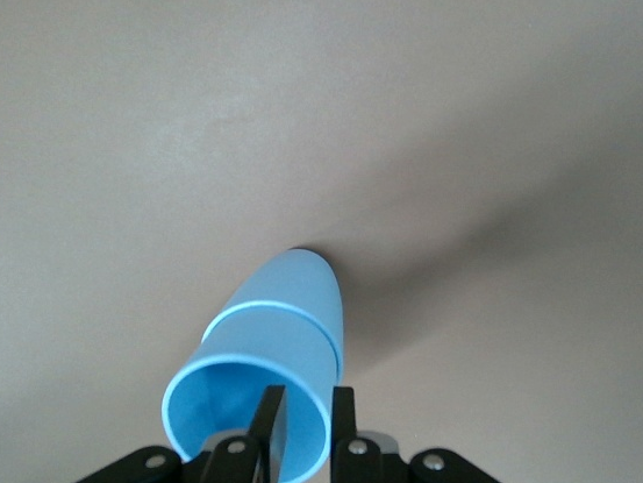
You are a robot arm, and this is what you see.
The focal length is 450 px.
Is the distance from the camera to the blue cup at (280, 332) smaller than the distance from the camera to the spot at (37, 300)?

Yes.

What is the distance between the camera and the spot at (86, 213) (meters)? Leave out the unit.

0.352

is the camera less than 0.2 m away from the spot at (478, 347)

No.

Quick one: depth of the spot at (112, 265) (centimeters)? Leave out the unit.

36.1

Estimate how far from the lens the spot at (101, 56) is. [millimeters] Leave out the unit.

321

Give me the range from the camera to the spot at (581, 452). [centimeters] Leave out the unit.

35.9

